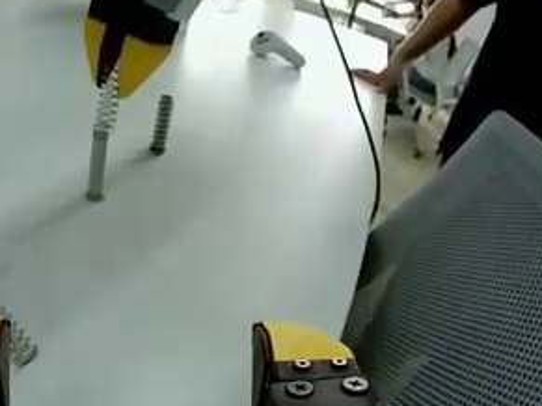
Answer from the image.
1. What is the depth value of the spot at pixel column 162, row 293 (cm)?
24.2 cm
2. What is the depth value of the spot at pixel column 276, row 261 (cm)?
30.3 cm
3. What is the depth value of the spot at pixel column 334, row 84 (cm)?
79.9 cm
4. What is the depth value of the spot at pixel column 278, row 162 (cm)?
43.5 cm
